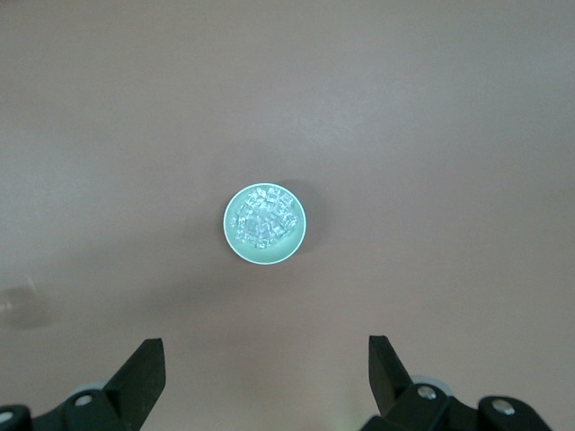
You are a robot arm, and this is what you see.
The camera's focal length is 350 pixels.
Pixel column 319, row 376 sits 66.3 cm from the camera.
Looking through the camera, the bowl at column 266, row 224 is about 59.6 cm away.
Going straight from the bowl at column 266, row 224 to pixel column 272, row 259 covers 6.1 cm.
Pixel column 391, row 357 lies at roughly 12.5 cm from the camera.
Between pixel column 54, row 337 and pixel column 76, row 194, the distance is 27.7 cm.
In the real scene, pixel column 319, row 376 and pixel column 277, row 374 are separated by 8.1 cm, point to point.
